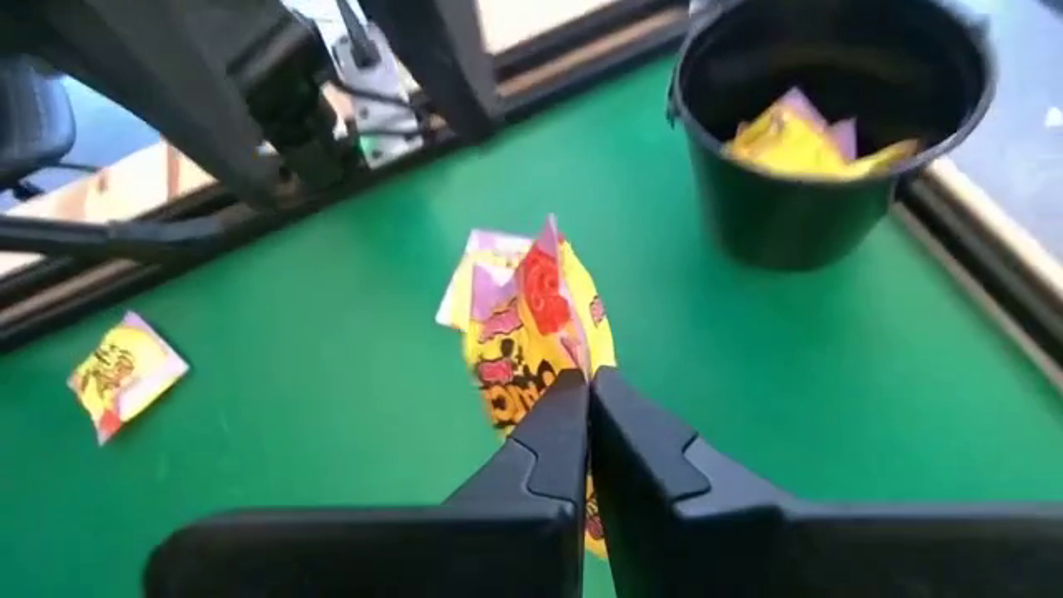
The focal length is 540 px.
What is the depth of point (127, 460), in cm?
38.9
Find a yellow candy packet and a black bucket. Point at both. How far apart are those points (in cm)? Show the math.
Yellow candy packet: at (130, 371), depth ≈ 41.0 cm
Black bucket: at (887, 58), depth ≈ 31.0 cm
Gap in the image plane ≈ 55.2 cm
Depth gap = 41.0 − 31.0 = 10.0 cm
Total distance = √(gap in the image plane² + depth gap²) = √(55.2² + 10.0²) = 56.1 cm
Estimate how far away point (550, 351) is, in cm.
11.4
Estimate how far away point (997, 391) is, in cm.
29.3
